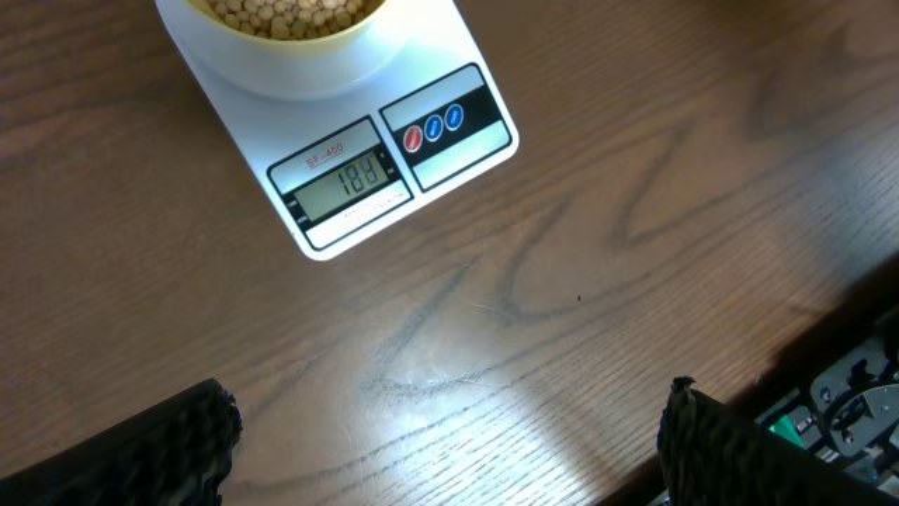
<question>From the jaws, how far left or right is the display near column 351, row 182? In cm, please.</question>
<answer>left: 6</answer>
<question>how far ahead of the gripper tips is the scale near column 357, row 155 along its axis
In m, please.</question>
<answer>0.19</answer>
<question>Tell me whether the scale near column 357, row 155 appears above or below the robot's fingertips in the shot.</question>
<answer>Above.</answer>
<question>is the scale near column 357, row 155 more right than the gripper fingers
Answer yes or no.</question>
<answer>No.</answer>
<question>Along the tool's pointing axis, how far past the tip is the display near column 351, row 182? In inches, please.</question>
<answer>7</answer>
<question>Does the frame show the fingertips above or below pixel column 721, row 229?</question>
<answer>Below.</answer>
